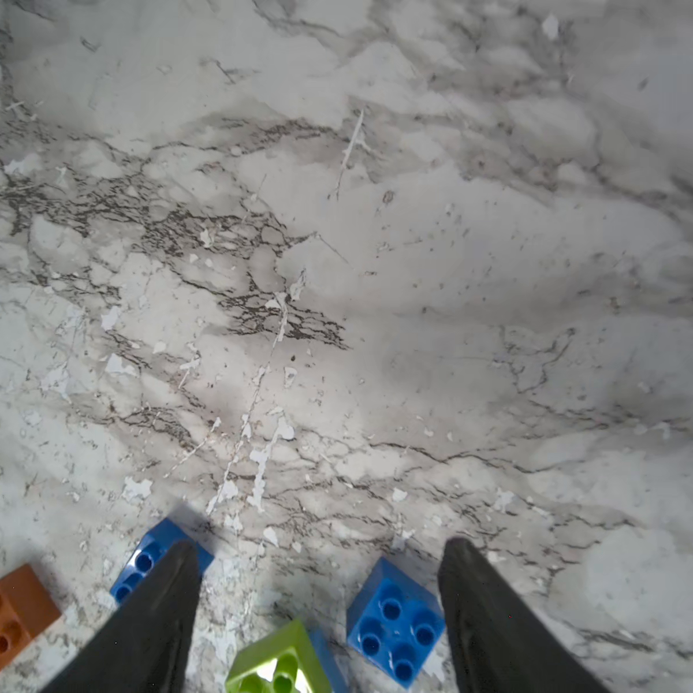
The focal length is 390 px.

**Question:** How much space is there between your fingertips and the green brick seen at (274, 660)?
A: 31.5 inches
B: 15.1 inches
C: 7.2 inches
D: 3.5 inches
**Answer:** D

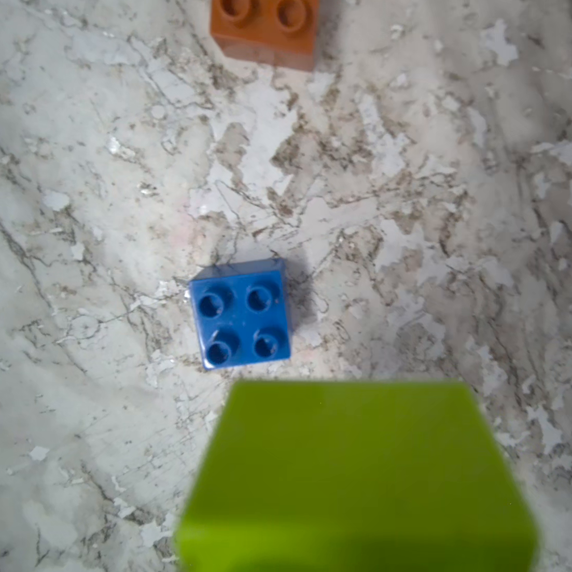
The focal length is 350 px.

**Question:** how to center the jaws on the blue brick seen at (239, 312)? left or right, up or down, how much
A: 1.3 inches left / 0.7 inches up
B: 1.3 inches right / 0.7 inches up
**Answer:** A

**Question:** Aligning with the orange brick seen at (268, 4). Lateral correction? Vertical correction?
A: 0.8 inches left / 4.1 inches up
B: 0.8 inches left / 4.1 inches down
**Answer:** A

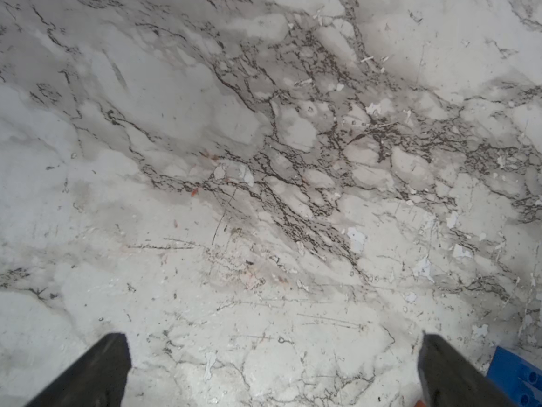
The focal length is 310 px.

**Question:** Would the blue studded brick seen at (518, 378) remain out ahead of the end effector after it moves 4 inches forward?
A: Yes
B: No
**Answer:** B

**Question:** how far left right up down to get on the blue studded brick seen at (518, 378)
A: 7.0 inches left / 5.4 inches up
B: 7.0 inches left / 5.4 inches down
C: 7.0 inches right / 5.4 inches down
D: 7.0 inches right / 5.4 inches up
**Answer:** C

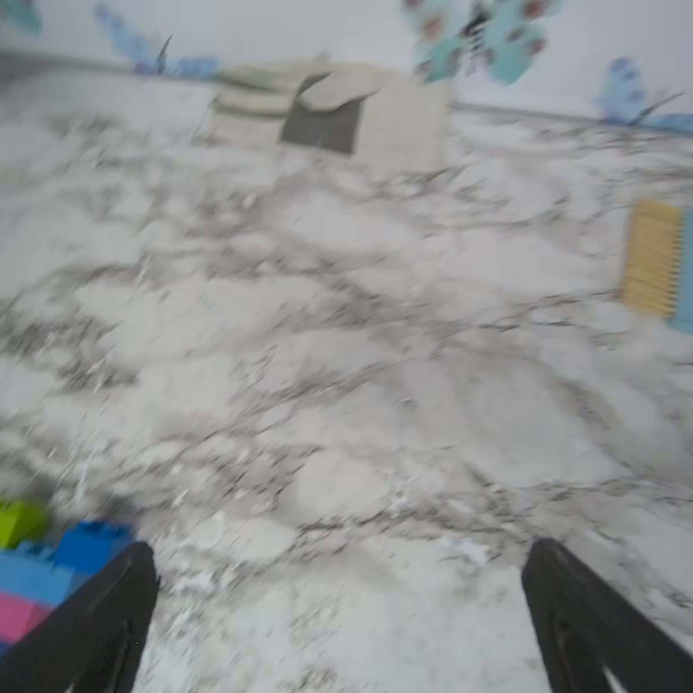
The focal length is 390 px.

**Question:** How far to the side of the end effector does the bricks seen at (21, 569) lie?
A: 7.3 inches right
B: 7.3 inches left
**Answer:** B

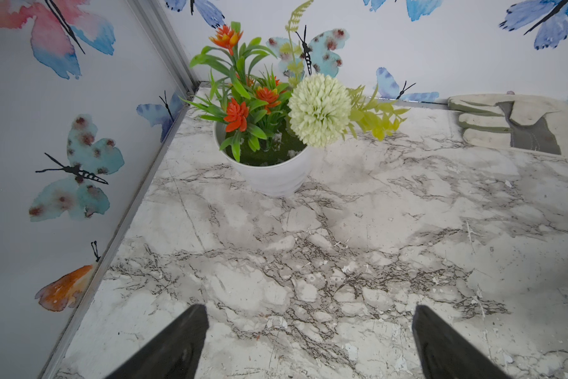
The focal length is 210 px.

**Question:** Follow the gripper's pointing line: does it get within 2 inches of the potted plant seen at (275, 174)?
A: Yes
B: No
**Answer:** A

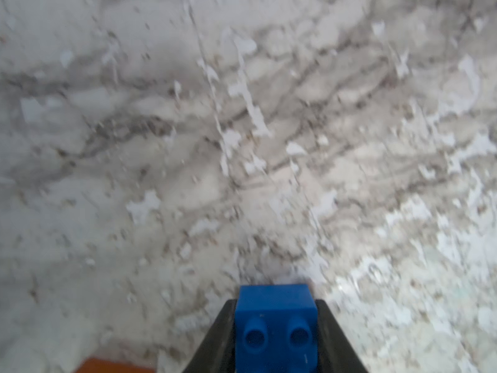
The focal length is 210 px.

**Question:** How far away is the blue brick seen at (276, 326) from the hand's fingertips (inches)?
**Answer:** 0.7 inches

